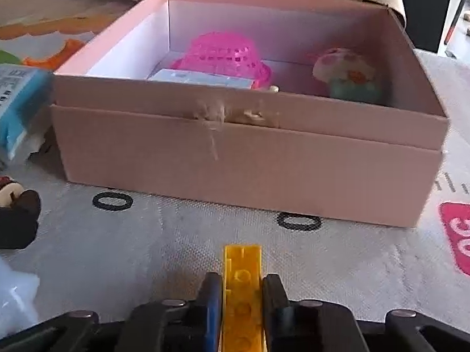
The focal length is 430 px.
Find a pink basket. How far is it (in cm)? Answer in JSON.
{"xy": [223, 54], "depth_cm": 31.6}
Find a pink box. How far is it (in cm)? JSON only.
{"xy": [298, 151], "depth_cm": 19.4}
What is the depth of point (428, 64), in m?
0.385
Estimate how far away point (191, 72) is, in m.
0.295
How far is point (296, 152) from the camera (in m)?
0.194
